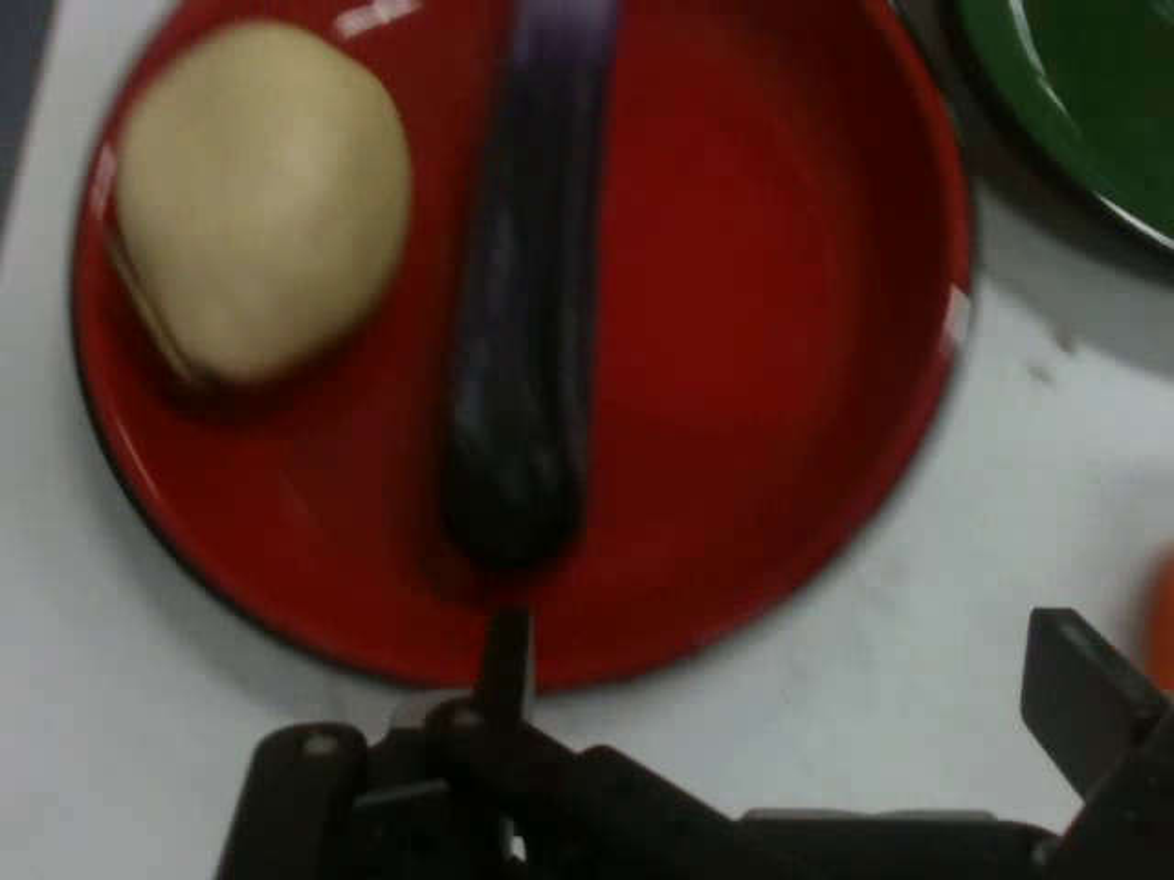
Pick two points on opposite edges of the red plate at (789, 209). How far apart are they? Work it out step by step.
Real size ≈ 23.1 cm
Edge pixels: (76, 343), (958, 343)
Apparent size = 958 − 76 = 882 px
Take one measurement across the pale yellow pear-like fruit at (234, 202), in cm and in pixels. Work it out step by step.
Real size ≈ 7.6 cm
Edge pixels: (116, 202), (409, 202)
Apparent size = 409 − 116 = 293 px
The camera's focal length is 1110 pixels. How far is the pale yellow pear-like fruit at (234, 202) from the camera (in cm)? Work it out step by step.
Depth = focal length × real size ÷ apparent size = 1110 × 7.6 ÷ 293 = 28.8 cm
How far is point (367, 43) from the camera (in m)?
0.35
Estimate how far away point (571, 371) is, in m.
0.29
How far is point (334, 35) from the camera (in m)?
0.35
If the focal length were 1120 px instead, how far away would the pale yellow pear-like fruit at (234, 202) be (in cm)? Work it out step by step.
Depth = focal length × real size ÷ apparent size = 1120 × 7.6 ÷ 293 = 29.1 cm
